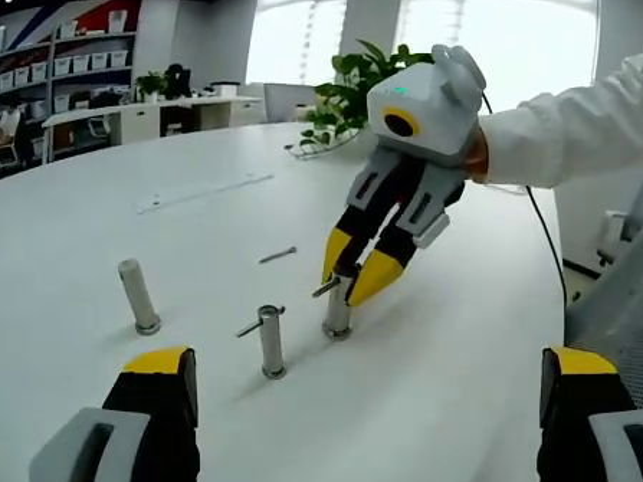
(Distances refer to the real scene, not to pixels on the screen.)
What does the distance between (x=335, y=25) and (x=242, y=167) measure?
3.001m

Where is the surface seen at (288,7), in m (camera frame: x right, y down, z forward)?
(-0.545, -2.971, 3.073)

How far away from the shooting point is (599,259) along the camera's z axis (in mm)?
1623

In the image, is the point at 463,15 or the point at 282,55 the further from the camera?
the point at 282,55

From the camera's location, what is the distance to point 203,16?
4.173 meters

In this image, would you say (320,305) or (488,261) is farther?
(488,261)

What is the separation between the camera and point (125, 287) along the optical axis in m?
0.208

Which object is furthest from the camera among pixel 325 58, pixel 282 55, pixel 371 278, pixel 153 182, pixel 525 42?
pixel 282 55

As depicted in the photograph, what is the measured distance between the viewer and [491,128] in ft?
0.708

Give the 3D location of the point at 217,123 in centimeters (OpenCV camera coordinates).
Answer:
(-120.7, -129.7, 311.9)

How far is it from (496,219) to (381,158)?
0.422m

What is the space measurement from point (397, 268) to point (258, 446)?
16.0 centimetres

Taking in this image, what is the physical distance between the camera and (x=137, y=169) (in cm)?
61.5

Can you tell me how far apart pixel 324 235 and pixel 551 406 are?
364 millimetres

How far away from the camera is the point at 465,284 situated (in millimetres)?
336

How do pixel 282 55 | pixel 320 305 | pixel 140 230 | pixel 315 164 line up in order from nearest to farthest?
pixel 320 305 → pixel 140 230 → pixel 315 164 → pixel 282 55

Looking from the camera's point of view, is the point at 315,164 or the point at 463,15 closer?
the point at 315,164

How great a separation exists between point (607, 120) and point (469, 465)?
12.81 inches

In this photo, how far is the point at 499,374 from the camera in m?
0.213

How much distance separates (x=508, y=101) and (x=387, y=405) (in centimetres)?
249.0

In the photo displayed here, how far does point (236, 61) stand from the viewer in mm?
3947

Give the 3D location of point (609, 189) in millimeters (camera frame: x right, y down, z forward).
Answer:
(2097, -345, 1461)

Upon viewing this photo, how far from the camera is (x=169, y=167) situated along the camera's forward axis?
2.082 ft
